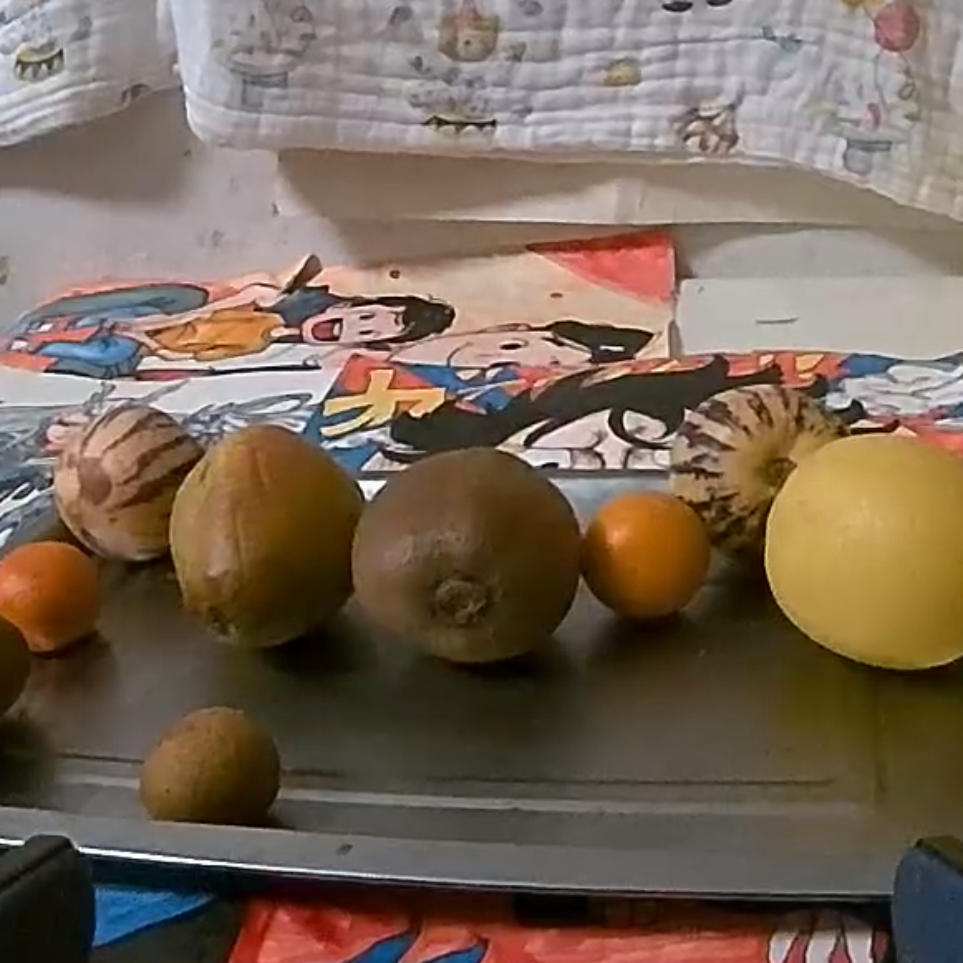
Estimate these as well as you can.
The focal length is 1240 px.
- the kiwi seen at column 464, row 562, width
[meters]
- 0.054 m.
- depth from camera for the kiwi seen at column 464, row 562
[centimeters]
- 28.7 cm.
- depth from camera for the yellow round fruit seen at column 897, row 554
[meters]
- 0.260 m.
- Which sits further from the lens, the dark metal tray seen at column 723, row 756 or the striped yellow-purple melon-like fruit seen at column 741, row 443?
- The striped yellow-purple melon-like fruit.
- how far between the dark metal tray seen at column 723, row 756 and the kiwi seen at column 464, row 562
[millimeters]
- 74 mm.
